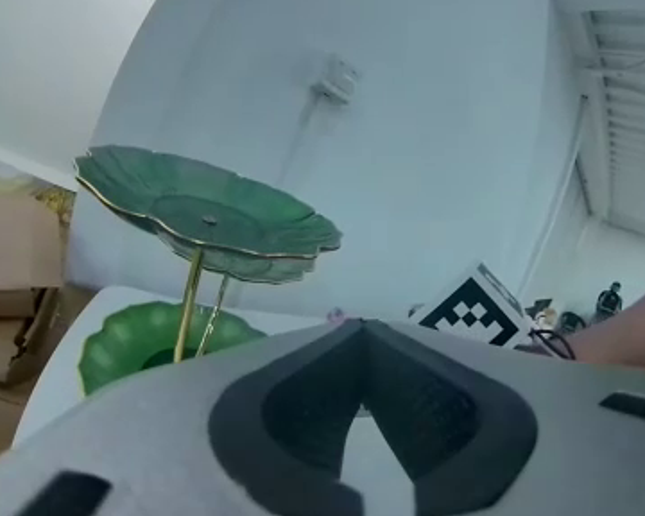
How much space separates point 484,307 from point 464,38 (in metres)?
0.860

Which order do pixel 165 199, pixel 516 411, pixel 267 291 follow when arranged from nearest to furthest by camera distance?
pixel 516 411, pixel 165 199, pixel 267 291

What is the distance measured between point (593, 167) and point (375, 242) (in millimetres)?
3424

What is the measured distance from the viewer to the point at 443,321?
0.182 metres

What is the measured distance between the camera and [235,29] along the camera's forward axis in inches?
14.20

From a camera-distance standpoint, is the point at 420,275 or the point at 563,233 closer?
the point at 420,275

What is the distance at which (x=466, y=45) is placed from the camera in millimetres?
588

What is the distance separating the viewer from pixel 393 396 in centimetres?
9.0

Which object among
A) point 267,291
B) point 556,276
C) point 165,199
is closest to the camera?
point 165,199

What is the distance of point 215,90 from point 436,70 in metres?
0.589

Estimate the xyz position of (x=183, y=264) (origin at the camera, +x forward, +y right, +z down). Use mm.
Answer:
(529, -275, 21)

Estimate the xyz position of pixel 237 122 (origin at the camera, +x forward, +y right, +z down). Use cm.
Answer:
(45.4, -16.5, -24.3)

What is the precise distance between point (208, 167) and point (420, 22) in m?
0.678

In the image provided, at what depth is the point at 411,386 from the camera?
0.081 metres

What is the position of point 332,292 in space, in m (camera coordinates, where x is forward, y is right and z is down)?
(0.773, 0.027, 0.098)

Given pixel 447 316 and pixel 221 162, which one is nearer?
pixel 447 316

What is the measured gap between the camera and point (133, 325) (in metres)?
0.334

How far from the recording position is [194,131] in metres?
0.426

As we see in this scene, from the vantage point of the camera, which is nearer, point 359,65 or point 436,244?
point 359,65

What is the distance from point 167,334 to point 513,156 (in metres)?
1.344

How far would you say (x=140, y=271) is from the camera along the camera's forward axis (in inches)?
19.25

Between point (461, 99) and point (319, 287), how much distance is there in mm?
721

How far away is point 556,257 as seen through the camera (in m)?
2.838
